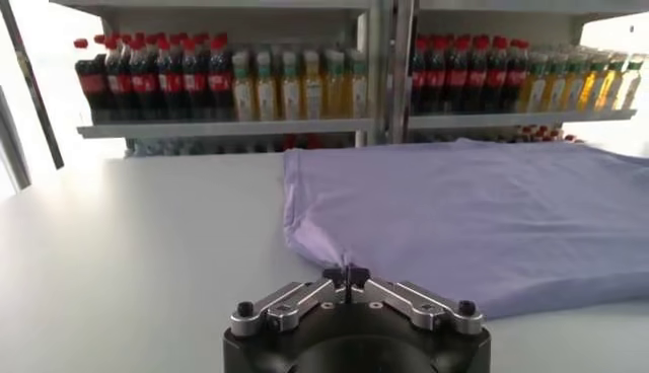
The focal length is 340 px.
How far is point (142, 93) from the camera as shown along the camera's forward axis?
0.980 m

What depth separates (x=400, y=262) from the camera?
299 millimetres

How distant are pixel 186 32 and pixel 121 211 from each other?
1080 mm

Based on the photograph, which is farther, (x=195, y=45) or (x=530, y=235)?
(x=195, y=45)

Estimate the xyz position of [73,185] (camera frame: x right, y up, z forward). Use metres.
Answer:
(-0.330, 0.008, 0.436)

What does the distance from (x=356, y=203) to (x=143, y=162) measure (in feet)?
1.120

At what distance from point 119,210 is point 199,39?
2.914 ft

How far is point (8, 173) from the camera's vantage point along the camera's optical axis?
1657mm

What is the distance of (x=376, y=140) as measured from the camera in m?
1.115

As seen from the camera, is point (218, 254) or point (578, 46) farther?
point (578, 46)

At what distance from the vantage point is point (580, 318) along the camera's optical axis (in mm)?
242

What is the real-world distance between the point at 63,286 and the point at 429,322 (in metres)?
0.282

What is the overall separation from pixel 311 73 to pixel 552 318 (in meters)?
0.934

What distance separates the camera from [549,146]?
601 mm

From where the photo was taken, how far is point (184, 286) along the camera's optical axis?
0.268 meters

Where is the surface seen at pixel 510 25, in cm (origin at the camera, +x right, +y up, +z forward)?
(77.3, 68.9, 137.7)

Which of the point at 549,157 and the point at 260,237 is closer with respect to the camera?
the point at 260,237

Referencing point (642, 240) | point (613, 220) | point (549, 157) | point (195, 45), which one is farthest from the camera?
point (195, 45)

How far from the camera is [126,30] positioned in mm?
1209

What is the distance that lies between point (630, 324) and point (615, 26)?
1572 mm

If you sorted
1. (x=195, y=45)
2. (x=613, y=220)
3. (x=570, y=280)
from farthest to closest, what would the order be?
(x=195, y=45), (x=613, y=220), (x=570, y=280)

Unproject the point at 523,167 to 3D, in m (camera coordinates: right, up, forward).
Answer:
(0.302, 0.036, 0.503)

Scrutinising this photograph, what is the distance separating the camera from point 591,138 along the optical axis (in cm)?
141.8
